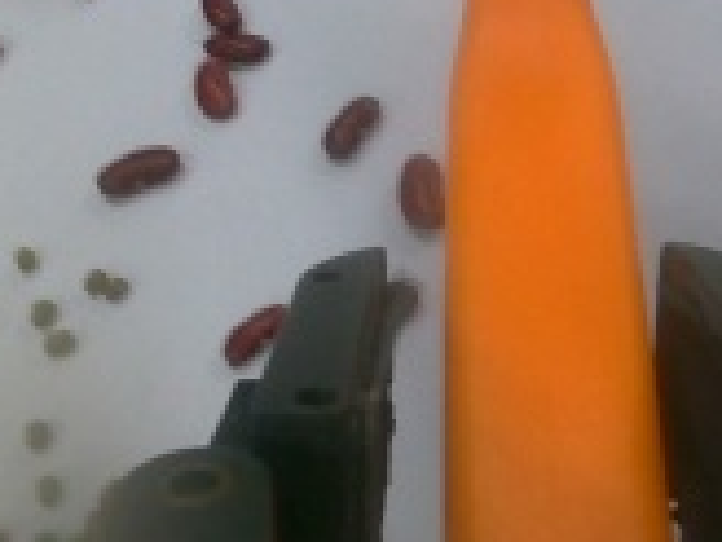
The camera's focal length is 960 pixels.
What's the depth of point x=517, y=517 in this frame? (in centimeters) 8 cm
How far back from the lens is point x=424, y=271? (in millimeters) 184 mm
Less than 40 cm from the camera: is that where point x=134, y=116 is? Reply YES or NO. YES
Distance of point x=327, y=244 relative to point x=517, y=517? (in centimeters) 12 cm
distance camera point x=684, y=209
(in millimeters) 180 mm
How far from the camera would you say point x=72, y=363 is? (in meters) 0.19 m
